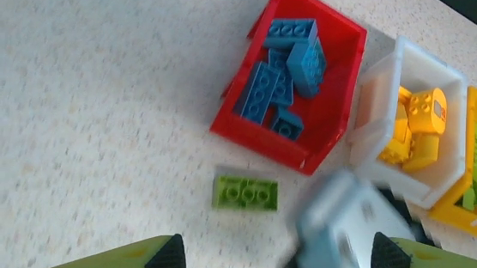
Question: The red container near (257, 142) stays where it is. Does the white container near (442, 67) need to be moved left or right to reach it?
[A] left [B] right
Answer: A

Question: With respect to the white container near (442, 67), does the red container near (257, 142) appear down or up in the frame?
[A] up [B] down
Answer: B

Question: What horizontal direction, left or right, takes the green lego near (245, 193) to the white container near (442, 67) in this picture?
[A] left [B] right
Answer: B

